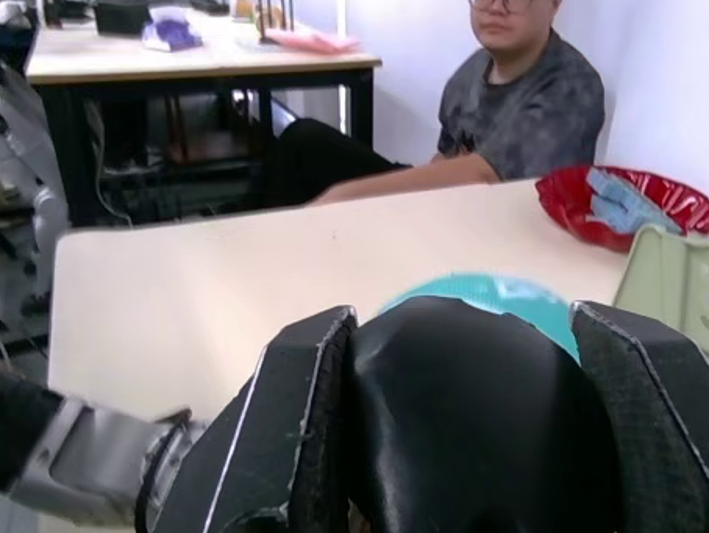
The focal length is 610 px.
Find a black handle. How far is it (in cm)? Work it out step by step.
Pixel: (477, 449)
Edges: (349, 474), (615, 445)
Span in pixels = sqrt((615 - 349)^2 + (474 - 445)^2) = 268 px
Real span: about 3.4 cm
Depth = focal length * real span / span in pixels = 610 * 3.4 / 268 = 7.7 cm
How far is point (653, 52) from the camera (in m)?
0.904
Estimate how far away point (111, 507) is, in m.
0.328
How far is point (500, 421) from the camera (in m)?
0.073
